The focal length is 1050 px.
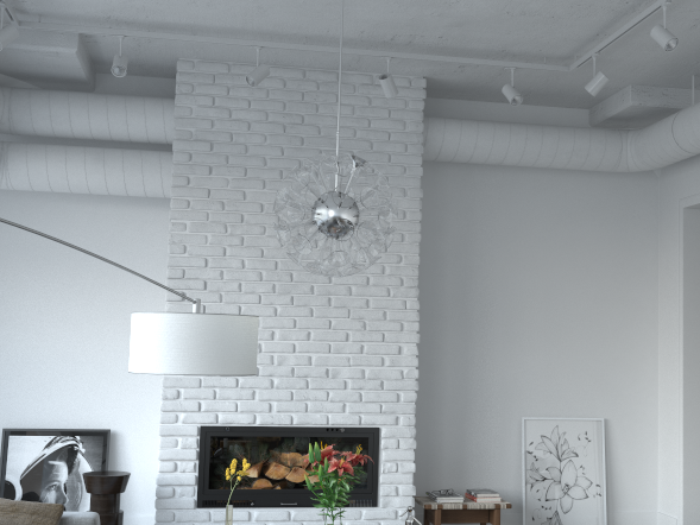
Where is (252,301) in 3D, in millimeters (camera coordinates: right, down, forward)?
(-628, 250, 6901)

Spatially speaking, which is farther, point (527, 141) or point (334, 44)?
point (527, 141)

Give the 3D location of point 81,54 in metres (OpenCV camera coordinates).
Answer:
(-1.65, -1.29, 6.62)

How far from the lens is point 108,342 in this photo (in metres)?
7.34

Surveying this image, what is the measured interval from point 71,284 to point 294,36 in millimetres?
2376

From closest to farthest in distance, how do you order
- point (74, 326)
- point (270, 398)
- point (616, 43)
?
point (616, 43), point (270, 398), point (74, 326)

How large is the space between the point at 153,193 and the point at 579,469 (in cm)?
363

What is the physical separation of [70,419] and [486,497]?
2862 millimetres

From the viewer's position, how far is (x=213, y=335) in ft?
11.5

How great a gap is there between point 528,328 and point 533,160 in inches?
49.6

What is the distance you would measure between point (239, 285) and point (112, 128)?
133 centimetres

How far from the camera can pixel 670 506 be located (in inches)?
299

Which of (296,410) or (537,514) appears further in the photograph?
(537,514)

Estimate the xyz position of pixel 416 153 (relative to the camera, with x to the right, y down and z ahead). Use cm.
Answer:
(45, -74, 714)

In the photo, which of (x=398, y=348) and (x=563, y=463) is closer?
(x=398, y=348)

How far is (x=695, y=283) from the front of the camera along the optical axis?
755 cm

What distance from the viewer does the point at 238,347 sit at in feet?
11.6

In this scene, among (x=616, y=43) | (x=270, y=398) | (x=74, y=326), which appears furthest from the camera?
(x=74, y=326)

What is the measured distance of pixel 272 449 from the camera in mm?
6866

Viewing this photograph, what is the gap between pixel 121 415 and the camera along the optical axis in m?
7.32

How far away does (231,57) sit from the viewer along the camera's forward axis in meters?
6.91

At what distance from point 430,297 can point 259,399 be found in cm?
156

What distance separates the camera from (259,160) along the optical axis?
22.9ft
